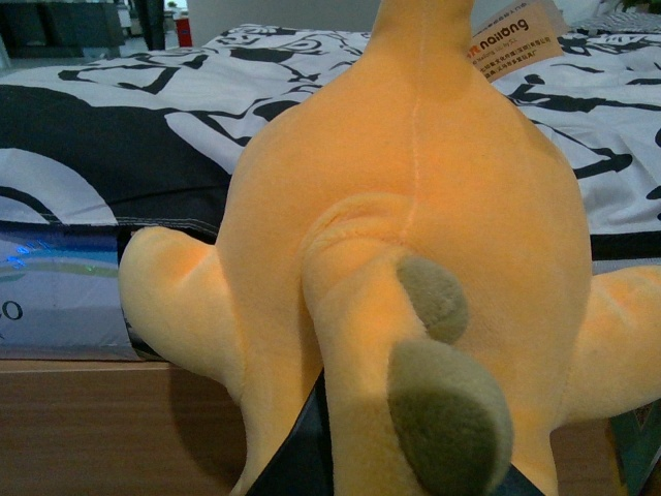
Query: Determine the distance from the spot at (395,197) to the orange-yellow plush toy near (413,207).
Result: 0.5 cm
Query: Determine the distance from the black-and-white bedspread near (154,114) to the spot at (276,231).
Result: 16.3 cm
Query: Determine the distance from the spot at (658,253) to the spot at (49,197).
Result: 32.5 cm
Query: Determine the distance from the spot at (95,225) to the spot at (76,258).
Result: 2.9 cm
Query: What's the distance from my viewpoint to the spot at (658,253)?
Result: 23.0 cm
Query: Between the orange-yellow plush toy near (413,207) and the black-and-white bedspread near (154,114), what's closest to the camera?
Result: the orange-yellow plush toy
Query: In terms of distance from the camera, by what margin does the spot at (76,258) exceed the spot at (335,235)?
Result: 12.3 cm
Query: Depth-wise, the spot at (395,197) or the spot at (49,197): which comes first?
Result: the spot at (395,197)
